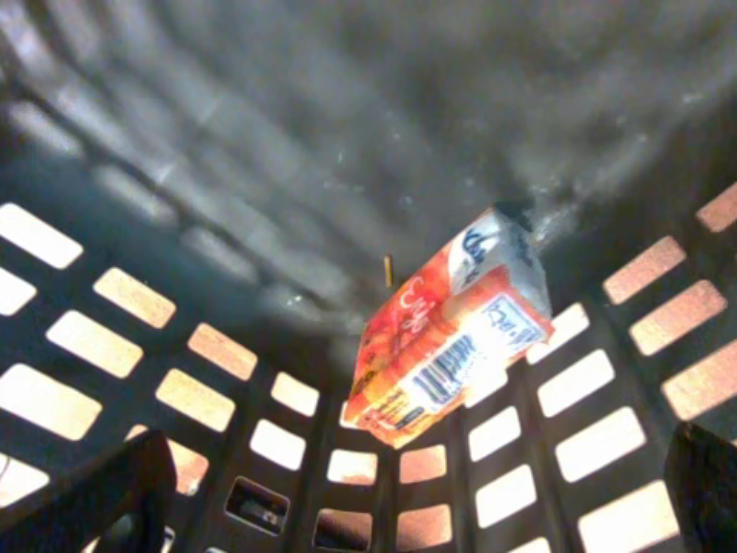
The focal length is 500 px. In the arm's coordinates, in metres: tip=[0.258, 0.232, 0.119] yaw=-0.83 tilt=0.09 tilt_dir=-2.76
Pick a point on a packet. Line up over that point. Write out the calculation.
Packet: at (458, 324)
Spot straight below the gripper: (431, 225)
Offset right in the image ≈ 0.009 m
Offset up in the image ≈ -0.010 m
Image right, in the arm's axes = (cos(yaw), sin(yaw)) = (cos(-0.83), sin(-0.83)) = (0.675, -0.738)
Image up, in the arm's axes = (-sin(yaw), cos(yaw)) = (0.738, 0.675)
Move = offset right × image right + offset up × image up = 0.009 × (0.675, -0.738) + (-0.010) × (0.738, 0.675) = (-0.001, -0.013) m
Target = tip + move = (0.258, 0.232) + (-0.001, -0.013) = (0.257, 0.219) m
Length of the move = √((-0.001)² + (-0.013)²) = 0.013 m
Lined up before the move (within 0.02 m)? 0.013 < 0.02, so yes
